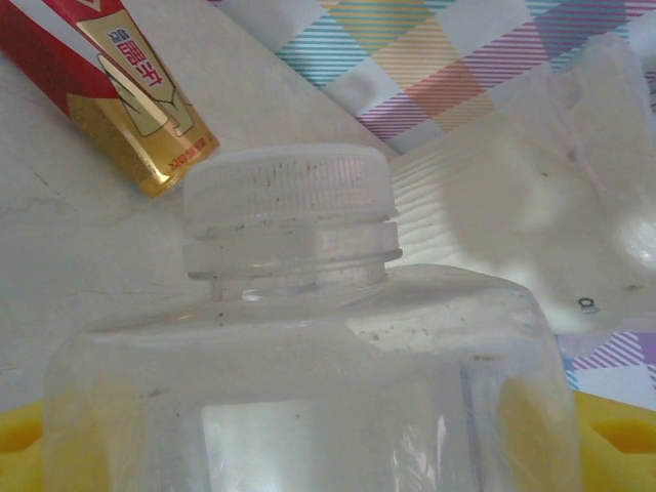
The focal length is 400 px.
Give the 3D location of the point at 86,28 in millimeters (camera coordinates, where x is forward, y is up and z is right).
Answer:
(223, 123, -132)

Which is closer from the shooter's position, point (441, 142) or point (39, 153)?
point (39, 153)

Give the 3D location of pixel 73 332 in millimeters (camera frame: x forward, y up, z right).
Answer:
(237, -51, -148)

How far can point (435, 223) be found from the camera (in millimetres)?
374

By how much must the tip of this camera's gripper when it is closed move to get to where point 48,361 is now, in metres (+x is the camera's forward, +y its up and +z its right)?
(0.130, -0.029, -0.154)

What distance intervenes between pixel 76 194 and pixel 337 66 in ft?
1.233

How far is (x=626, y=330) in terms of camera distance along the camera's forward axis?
0.346 m

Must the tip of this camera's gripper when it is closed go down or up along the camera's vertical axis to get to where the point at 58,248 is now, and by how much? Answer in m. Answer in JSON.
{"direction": "up", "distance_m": 0.034}

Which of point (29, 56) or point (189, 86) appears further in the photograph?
point (189, 86)

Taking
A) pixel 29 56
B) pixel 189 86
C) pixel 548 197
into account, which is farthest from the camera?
pixel 189 86

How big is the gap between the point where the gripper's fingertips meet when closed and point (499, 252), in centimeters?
28.8

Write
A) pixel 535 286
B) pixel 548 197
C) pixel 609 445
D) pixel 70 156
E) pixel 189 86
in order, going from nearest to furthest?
pixel 609 445 → pixel 70 156 → pixel 548 197 → pixel 535 286 → pixel 189 86

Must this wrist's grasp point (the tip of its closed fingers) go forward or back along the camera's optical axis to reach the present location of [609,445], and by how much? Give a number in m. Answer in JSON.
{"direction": "back", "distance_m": 0.032}

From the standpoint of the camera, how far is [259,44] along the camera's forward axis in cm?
46.2

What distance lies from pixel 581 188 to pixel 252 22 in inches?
14.82

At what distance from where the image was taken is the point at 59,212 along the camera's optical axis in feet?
0.814

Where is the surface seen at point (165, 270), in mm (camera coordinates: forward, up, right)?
(295, -17, -115)

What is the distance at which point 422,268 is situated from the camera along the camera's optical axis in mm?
380

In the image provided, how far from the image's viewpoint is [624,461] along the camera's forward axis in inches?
2.25

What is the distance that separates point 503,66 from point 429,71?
102 mm

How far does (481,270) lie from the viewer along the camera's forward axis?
35.1 centimetres

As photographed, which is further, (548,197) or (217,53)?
(217,53)

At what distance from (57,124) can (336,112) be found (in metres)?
0.380

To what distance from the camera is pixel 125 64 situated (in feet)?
0.777

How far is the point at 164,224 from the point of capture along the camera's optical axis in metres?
0.304

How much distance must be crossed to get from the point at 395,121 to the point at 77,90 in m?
0.494

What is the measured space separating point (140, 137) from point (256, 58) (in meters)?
0.252
